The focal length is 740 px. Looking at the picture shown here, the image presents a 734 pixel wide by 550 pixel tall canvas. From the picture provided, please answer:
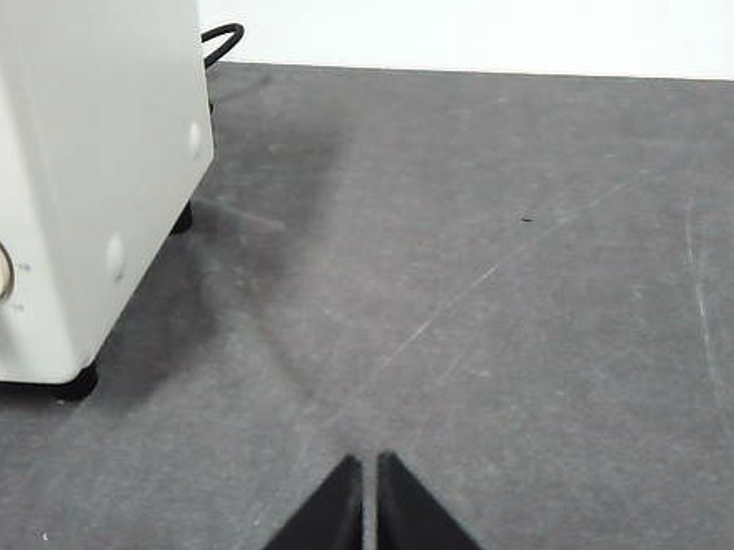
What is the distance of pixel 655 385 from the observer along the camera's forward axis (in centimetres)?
31.7

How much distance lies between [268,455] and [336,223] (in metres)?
0.185

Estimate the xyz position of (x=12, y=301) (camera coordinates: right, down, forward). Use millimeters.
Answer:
(-119, 9, 251)

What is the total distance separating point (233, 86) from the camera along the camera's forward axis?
635 mm

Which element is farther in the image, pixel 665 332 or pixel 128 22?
pixel 665 332

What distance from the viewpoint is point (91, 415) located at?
29.5cm

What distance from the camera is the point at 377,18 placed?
26.08 inches

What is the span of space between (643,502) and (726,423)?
6.2cm

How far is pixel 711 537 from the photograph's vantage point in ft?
0.824

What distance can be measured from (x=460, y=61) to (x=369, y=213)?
0.289 metres

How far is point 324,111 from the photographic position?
0.592m

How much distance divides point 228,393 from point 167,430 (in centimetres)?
3.0

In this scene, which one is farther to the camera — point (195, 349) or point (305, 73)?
point (305, 73)

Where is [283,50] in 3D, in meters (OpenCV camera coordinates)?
(-0.076, -0.204, 0.685)

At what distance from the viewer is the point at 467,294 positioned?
0.374 meters

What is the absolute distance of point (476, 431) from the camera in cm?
29.2

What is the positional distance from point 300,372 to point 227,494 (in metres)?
0.071

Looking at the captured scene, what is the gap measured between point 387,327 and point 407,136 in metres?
0.240

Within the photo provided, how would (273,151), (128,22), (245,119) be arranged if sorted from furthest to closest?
(245,119) > (273,151) > (128,22)

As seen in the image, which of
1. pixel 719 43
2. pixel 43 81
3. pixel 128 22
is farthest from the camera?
pixel 719 43

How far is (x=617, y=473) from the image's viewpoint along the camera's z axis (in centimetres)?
27.5

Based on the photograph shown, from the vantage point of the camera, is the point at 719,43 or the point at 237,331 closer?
the point at 237,331

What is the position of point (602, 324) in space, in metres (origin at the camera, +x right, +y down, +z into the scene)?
(0.112, 0.024, 0.355)
